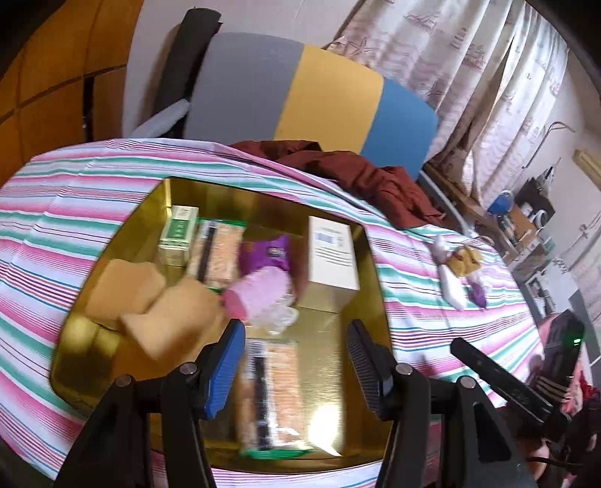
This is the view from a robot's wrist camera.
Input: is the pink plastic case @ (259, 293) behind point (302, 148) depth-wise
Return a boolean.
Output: false
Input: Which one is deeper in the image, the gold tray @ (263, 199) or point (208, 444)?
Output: Comparing how far point (208, 444) and the gold tray @ (263, 199) are from the camera, the farther is the gold tray @ (263, 199).
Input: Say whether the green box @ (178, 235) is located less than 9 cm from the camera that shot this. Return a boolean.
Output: false
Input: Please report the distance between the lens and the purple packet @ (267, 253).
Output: The z-distance from the camera to the purple packet @ (267, 253) is 23.9 cm.
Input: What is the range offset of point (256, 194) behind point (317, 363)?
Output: The additional distance from the camera to point (256, 194), beyond point (317, 363), is 6.6 cm.
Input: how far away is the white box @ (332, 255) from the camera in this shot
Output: The camera sees the white box @ (332, 255) at a depth of 23.6 cm.
